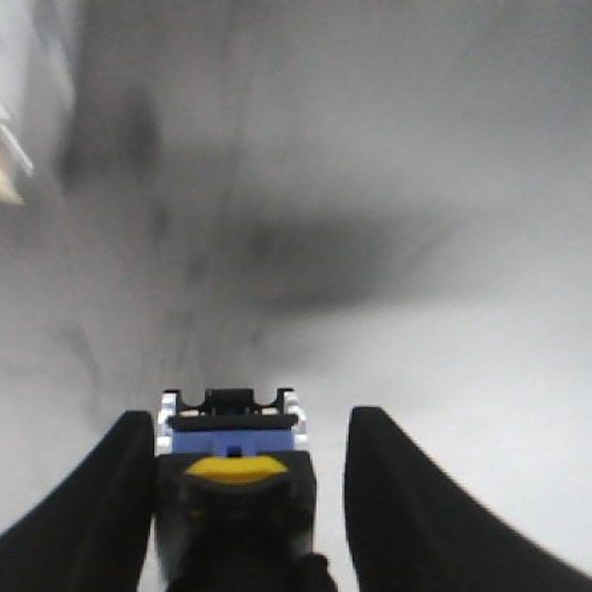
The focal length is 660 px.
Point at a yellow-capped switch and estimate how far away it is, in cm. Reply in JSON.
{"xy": [236, 471], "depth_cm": 10.3}
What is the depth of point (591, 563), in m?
0.20
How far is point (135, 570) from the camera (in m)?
0.10
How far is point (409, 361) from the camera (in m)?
0.19
